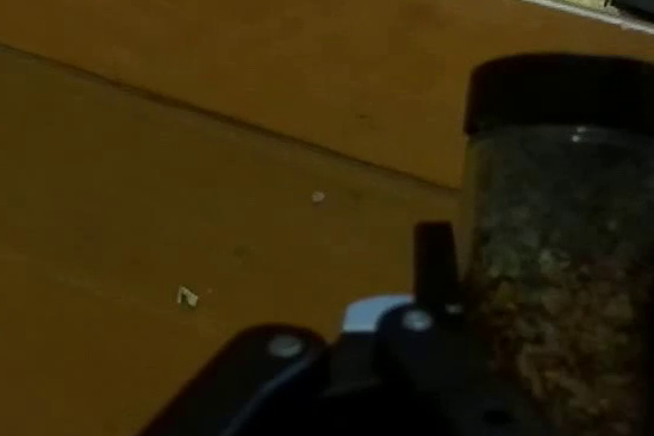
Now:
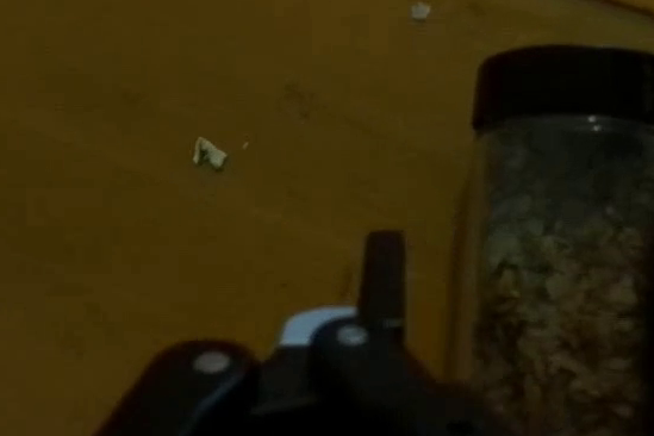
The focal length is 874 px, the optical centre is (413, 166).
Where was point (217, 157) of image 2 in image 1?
[192, 299]
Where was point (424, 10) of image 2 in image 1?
[320, 196]
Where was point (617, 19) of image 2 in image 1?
[443, 198]
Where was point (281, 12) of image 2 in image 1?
[230, 200]
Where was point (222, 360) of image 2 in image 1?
on the gripper
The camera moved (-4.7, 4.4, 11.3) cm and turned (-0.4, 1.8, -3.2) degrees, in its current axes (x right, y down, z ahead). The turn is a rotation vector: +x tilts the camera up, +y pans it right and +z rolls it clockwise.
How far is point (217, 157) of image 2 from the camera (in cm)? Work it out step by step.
In image 1: (192, 299)
Lens distortion: small
Corrected for the turn = (192, 299) rotated by (0.4, -1.8, 3.2) degrees = (156, 280)
Parallax in y = 280 − 157 = 123 px
Pixels from centre = 280 − 166 = 114 px
Depth = (focal length × move down − pixels from centre × move ahead) / parallax = (874 × 4.4 − 114 × 11.3) / 123 = (3845.6 − 1288.2) / 123 = 2557.4 / 123 = 20.8 cm
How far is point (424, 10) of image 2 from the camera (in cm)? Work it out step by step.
In image 1: (320, 196)
Lens distortion: small
Corrected for the turn = (320, 196) rotated by (0.4, -1.8, 3.2) degrees = (291, 184)
Parallax in y = 184 − 10 = 174 px
Pixels from centre = 184 − 166 = 18 px
Depth = (focal length × move down − pixels from centre × move ahead) / parallax = (874 × 4.4 − 18 × 11.3) / 174 = (3845.6 − 203.4) / 174 = 3642.2 / 174 = 20.9 cm
